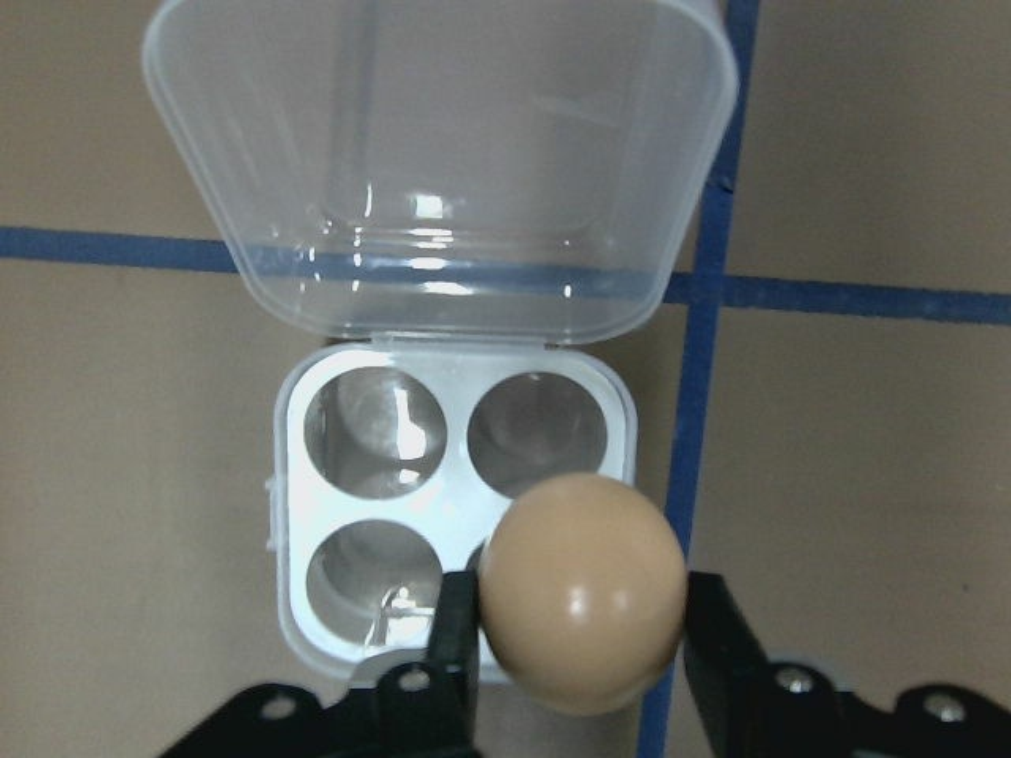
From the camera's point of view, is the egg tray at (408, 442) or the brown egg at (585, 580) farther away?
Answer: the egg tray
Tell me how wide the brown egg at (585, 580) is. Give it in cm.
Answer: approx. 3.9 cm
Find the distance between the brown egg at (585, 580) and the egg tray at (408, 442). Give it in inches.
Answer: approx. 3.8 in
